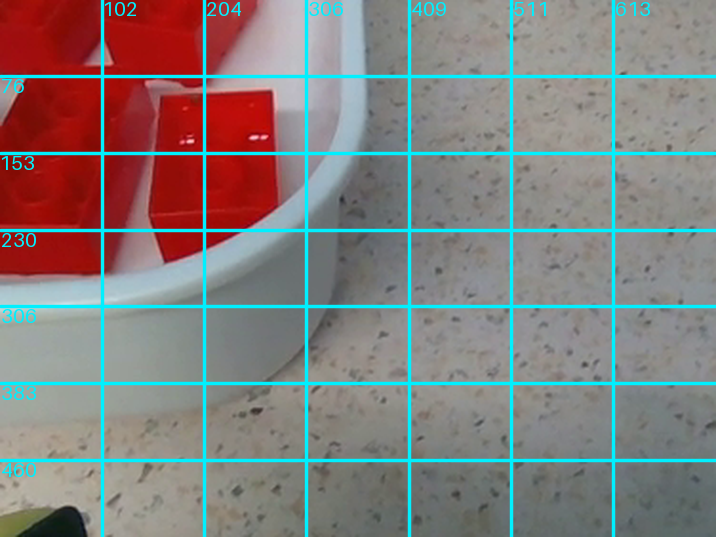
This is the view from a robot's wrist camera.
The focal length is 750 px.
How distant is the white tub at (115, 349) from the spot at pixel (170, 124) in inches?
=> 3.4 inches
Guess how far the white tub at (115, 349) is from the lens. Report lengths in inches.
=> 5.6 inches
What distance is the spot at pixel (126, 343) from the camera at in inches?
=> 5.6 inches
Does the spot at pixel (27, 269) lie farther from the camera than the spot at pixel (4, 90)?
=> nope
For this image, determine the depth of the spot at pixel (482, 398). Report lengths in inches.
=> 7.2 inches
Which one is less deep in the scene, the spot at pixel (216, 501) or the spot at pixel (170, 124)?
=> the spot at pixel (216, 501)
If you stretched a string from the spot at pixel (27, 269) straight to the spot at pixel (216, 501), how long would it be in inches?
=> 3.2 inches
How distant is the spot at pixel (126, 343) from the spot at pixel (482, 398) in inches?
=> 3.4 inches
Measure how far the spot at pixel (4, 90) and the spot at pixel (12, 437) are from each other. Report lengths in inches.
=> 5.1 inches
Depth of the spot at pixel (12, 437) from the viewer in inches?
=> 7.2 inches
